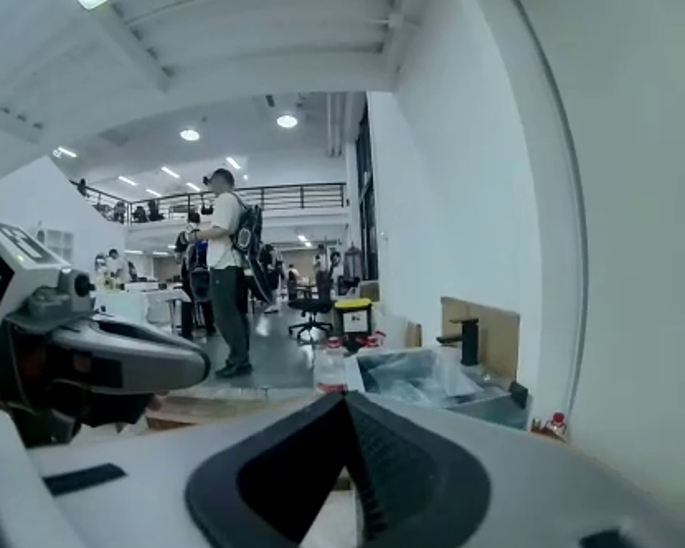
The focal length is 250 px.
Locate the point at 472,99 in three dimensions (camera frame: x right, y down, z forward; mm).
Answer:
(544, -726, 837)

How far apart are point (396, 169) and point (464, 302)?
4.866ft

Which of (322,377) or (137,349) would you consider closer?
(137,349)

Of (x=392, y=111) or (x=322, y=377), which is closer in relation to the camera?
(x=322, y=377)

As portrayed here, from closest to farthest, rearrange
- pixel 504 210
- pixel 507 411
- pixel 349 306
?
1. pixel 507 411
2. pixel 504 210
3. pixel 349 306

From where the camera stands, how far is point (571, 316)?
22.98 inches

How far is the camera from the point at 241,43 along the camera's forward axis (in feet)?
4.636

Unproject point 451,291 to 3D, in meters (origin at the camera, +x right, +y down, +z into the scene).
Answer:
(0.556, 0.090, 1.207)

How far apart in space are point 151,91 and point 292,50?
1.336m

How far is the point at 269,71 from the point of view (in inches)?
65.80

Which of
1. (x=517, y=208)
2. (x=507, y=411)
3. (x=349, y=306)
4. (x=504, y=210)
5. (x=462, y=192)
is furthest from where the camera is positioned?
(x=349, y=306)

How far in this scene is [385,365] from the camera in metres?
1.042

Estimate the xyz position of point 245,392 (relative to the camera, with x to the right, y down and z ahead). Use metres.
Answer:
(-0.772, 0.940, 1.805)

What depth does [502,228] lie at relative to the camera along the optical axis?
0.778m

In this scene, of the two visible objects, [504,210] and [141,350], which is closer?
[141,350]

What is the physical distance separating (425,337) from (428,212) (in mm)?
825

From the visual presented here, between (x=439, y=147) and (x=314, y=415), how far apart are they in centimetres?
144.8

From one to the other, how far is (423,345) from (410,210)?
99.9cm

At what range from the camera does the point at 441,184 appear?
1.245 meters

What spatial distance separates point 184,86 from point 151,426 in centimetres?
275.6

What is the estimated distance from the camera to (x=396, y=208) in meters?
2.180

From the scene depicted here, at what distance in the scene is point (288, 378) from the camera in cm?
206.9

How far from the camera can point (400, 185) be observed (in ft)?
6.617
